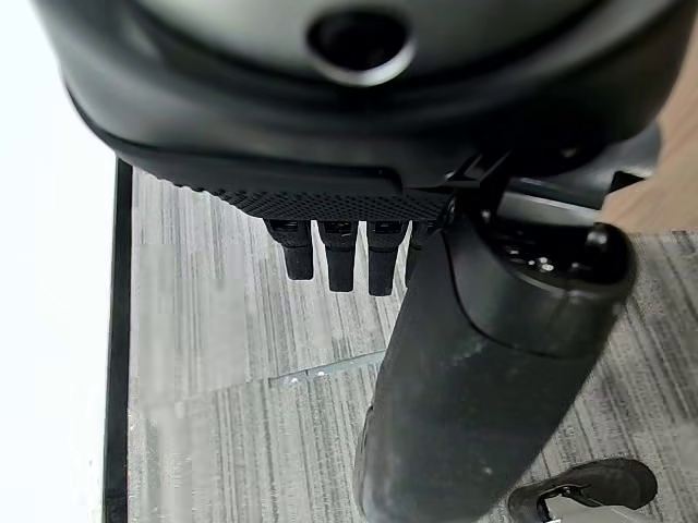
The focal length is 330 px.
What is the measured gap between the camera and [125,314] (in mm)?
756

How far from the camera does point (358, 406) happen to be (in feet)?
1.898

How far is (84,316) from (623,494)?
96.8 cm

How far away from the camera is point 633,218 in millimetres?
467

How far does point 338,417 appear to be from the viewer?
23.00 inches

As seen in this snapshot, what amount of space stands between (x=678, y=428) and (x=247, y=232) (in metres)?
0.821

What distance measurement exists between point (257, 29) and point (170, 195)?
987 millimetres

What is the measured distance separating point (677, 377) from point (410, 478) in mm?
566

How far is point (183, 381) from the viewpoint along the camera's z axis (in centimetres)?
70.4

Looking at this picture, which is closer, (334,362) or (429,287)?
(429,287)

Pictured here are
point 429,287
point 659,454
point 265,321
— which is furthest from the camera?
point 265,321

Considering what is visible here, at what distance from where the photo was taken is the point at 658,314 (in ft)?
1.568

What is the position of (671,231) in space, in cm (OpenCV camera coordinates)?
(46.2, -6.2, 49.4)

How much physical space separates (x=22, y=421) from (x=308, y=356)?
0.478 m

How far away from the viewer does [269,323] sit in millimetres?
680

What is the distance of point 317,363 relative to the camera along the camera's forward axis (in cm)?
62.4

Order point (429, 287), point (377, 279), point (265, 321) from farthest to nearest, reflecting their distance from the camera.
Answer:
point (265, 321) → point (377, 279) → point (429, 287)

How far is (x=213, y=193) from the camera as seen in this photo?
0.078m

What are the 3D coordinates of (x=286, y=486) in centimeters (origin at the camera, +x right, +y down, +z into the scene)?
(-13.4, 37.3, 58.0)

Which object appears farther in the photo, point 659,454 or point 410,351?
point 659,454

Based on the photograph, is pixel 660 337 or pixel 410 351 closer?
pixel 410 351

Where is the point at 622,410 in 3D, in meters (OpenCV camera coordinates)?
(0.362, 0.192, 0.461)

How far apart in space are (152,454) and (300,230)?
2.594ft
